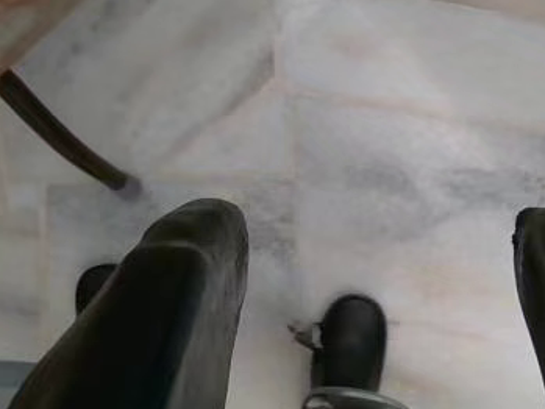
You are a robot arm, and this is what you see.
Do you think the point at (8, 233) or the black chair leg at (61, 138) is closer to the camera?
black chair leg at (61, 138)
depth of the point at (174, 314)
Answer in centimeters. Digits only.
6.7
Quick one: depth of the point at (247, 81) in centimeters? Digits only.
66.8
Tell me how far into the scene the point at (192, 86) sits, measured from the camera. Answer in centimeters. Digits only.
67.7
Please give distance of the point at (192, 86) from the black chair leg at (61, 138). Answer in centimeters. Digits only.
15.6
